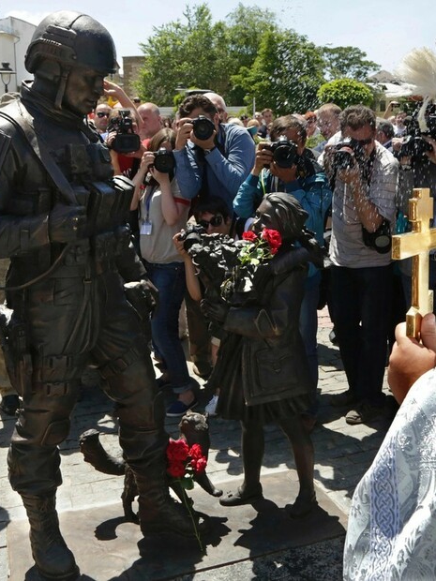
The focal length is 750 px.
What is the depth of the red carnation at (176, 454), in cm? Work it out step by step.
Endpoints: (169, 439), (169, 466)
Actual size ≈ 14.0 cm
Size in the image = 466 - 439 = 27 px
Depth = focal length * actual size / size in the image = 750 * 14.0 / 27 = 388.9 cm
